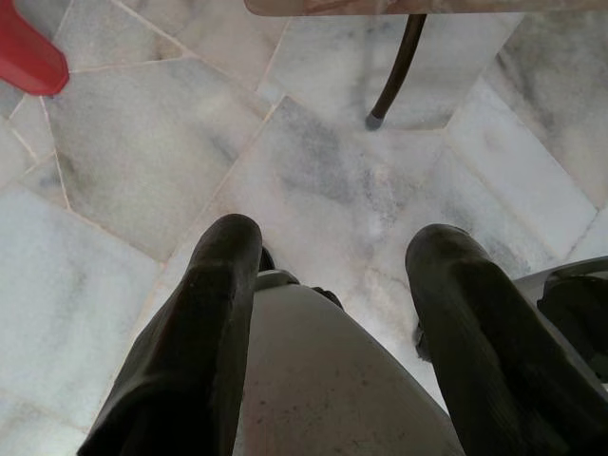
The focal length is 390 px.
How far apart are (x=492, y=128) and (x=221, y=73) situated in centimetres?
47.4

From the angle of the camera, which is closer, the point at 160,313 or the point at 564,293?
the point at 160,313

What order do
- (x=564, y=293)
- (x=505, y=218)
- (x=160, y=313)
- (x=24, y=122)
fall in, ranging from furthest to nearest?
(x=505, y=218)
(x=24, y=122)
(x=564, y=293)
(x=160, y=313)

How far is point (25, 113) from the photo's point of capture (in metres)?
0.60

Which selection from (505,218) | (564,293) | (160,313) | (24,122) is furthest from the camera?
(505,218)

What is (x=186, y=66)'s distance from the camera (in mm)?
623

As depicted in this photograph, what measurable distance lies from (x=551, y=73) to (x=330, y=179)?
45.1cm

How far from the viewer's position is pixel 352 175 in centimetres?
64.8

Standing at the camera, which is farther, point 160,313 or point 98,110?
point 98,110

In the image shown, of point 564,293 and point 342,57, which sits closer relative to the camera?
point 564,293

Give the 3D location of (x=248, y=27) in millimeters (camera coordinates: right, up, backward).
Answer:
(-92, 328, -631)

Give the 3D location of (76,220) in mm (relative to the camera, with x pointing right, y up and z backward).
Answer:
(-355, 11, -603)

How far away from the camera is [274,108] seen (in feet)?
2.09

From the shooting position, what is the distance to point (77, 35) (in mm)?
610

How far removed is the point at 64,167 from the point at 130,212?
12.2cm

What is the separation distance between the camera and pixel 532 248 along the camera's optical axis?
68.3 centimetres

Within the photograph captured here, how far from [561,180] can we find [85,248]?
2.676ft

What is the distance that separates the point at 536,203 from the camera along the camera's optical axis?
2.246 ft

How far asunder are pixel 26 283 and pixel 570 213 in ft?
3.02

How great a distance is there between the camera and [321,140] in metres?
0.64

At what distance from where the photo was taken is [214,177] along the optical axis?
0.62 metres

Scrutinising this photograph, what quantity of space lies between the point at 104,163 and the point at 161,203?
10.7 centimetres

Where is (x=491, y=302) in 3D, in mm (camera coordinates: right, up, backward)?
(32, -13, -67)
